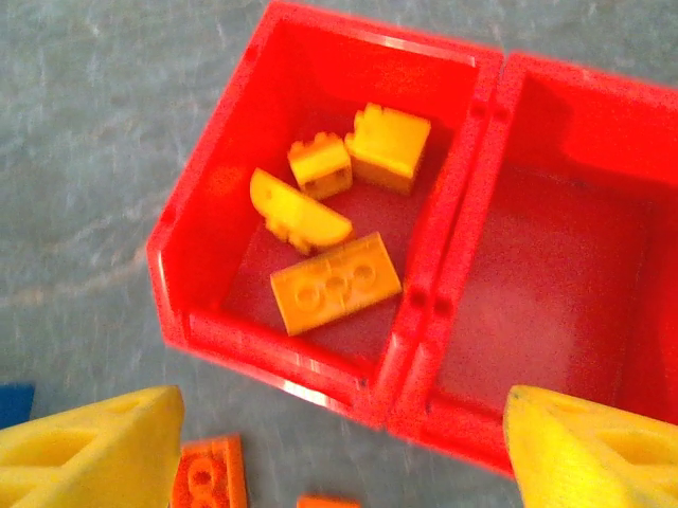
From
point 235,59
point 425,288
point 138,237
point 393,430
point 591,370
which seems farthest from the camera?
point 235,59

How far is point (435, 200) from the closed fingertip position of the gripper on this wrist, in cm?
11.1

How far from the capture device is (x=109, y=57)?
1.015 ft

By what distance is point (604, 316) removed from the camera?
22.4 cm

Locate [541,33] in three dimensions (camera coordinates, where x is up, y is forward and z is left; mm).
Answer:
(149, 282, -136)

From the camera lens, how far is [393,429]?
0.623 feet

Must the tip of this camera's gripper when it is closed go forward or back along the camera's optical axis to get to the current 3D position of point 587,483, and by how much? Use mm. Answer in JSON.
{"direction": "back", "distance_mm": 29}

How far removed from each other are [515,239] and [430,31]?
6.35 inches

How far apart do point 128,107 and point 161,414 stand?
279 millimetres

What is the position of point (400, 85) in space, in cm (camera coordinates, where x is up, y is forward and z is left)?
(8.8, 22.0, -3.1)

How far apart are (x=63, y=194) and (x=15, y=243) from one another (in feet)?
0.144

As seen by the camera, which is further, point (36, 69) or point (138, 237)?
point (36, 69)

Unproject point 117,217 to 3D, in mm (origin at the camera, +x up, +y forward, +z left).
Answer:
(22, 271, 149)

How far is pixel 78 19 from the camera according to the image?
1.059 feet

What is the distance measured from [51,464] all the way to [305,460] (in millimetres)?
171

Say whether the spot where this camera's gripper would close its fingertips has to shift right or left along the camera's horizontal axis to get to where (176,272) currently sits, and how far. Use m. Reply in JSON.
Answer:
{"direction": "left", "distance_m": 0.077}

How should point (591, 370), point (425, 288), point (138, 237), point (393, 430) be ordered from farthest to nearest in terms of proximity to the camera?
point (138, 237) > point (591, 370) > point (393, 430) > point (425, 288)

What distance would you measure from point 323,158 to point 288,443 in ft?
0.519

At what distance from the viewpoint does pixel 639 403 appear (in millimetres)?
194

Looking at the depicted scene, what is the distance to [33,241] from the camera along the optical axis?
27.2cm

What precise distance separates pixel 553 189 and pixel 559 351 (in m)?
0.095

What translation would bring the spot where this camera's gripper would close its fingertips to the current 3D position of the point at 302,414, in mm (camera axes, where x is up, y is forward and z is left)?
(-55, 134, 23)

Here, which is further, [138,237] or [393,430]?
[138,237]

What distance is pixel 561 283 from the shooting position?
0.232 meters

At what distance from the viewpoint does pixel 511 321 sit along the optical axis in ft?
0.750

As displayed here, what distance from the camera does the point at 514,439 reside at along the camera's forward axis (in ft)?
0.293

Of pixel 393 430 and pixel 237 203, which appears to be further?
pixel 237 203
